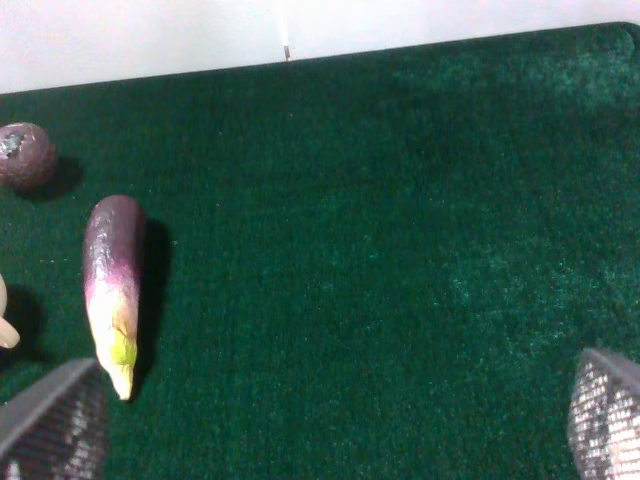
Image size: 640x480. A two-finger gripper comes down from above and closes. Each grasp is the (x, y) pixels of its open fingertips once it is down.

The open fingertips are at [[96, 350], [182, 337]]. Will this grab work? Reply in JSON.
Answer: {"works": false, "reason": "off_balance"}

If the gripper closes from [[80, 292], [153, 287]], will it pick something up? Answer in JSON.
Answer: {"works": true}

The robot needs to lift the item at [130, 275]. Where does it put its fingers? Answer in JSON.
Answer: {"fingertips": [[75, 300], [156, 288]]}

